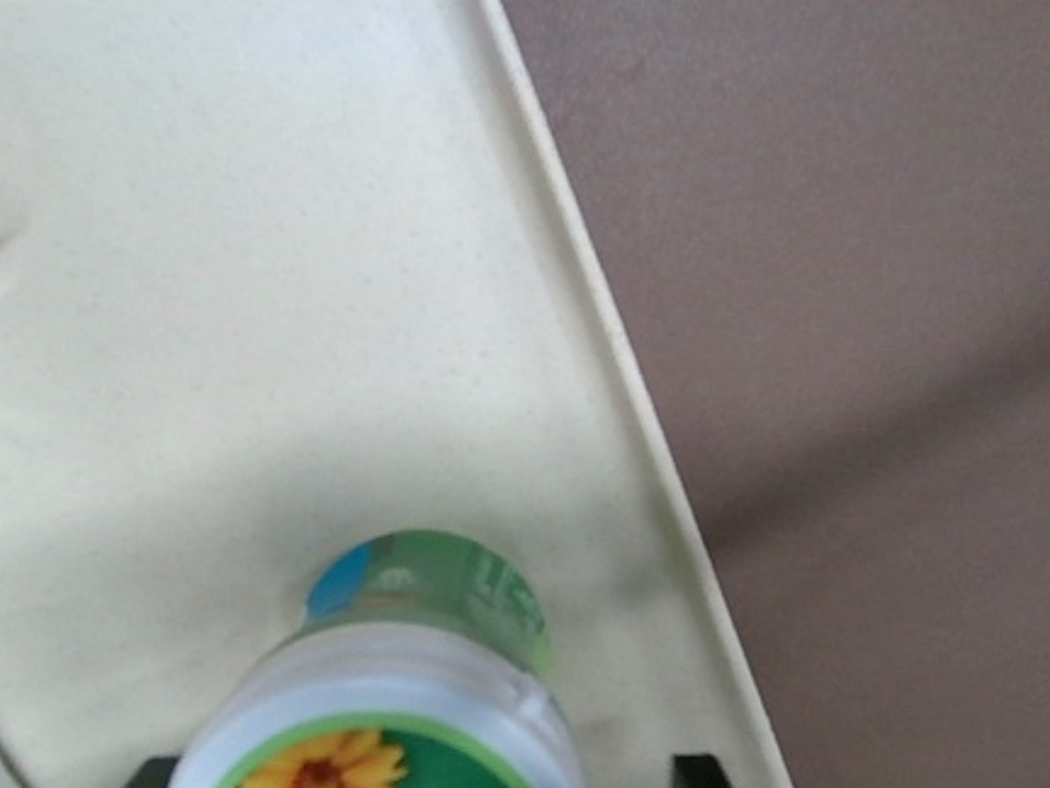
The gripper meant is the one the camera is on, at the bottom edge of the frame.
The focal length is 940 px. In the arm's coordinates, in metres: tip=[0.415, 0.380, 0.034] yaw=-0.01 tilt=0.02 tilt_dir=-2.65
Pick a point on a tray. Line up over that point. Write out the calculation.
Tray: pixel (280, 312)
Going straight down, the gripper lands at: (440, 775)
Error right in the image ~ -0.032 m
Error up in the image ~ 0.077 m
Image right, in the arm's axes = (cos(yaw), sin(yaw)) = (cos(-0.01), sin(-0.01)) = (1.000, -0.010)
Image up, in the arm's axes = (-sin(yaw), cos(yaw)) = (0.010, 1.000)
Move = error right * image right + error up * image up = -0.032 * (1.000, -0.010) + 0.077 * (0.010, 1.000) = (-0.031, 0.077) m
Target = tip + move = (0.415, 0.380) + (-0.031, 0.077) = (0.384, 0.457) m
Length of the move = sqrt((-0.031)**2 + 0.077**2) = 0.083 m
Already lined up (within 0.02 m)? 0.083 >= 0.02, so no
